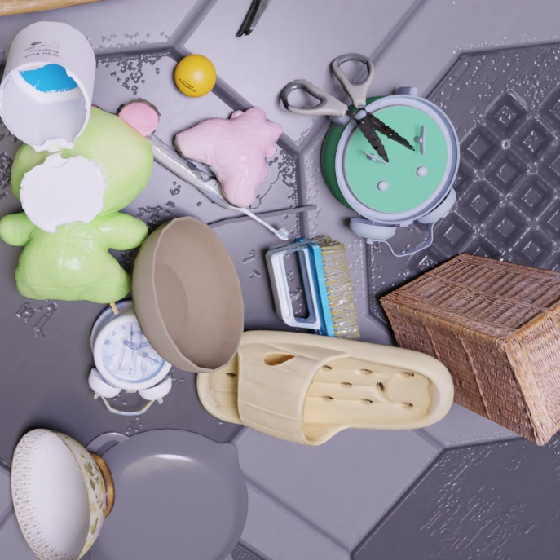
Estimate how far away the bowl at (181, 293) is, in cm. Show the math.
Edges: (187, 215), (187, 371)
True size: about 15.2 cm
Size in pixels = 371 - 215 = 156 px
Focal length: about 750 px
Distance = focal length * true size / size in pixels = 750 * 15.2 / 156 = 73.1 cm
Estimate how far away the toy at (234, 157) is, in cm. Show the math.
Edges: (176, 133), (250, 205)
True size: about 10.1 cm
Size in pixels = sqrt((250 - 176)^2 + (205 - 133)^2) = 103 px
Distance = focal length * true size / size in pixels = 750 * 10.1 / 103 = 73.5 cm
